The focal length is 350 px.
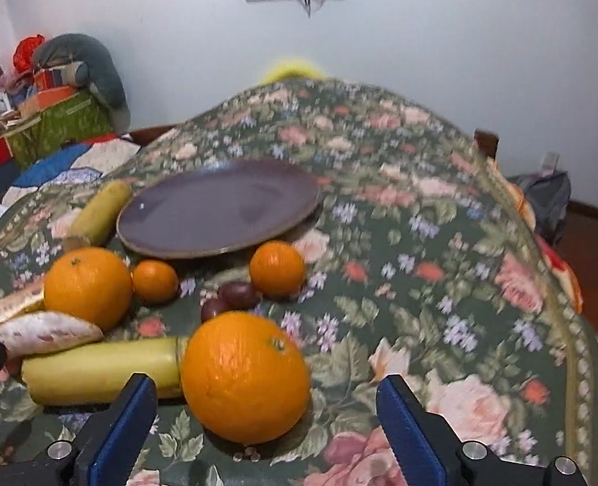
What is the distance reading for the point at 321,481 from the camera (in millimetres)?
132

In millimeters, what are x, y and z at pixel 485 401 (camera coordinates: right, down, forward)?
(118, 91, 176)

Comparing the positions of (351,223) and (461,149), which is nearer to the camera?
(351,223)

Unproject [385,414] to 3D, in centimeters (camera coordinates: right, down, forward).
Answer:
(2.9, 5.4, 10.0)

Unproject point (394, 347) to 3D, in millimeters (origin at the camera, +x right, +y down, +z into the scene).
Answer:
(60, 62, 202)

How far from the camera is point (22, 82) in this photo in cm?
126.6

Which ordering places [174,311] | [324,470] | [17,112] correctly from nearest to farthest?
[324,470] → [174,311] → [17,112]

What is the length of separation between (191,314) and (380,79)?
1.440m

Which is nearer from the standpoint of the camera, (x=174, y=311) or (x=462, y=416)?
(x=462, y=416)

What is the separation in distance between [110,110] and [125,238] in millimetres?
1708

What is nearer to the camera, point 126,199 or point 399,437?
point 399,437

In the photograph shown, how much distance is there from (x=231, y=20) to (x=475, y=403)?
5.261 feet

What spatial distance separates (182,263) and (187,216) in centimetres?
7.8

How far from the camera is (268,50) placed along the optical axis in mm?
1362

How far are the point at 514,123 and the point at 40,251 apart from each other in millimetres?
1734

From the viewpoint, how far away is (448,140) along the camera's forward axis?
21.13 inches

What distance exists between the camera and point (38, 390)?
0.141 m

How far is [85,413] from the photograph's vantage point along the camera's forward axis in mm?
153

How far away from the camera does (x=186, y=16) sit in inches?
50.65

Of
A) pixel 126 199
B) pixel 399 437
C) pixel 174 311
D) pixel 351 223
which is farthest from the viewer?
pixel 126 199

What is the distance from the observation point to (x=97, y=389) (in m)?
0.150

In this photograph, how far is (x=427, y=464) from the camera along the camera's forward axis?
68 mm

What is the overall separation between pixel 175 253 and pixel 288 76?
4.612 ft
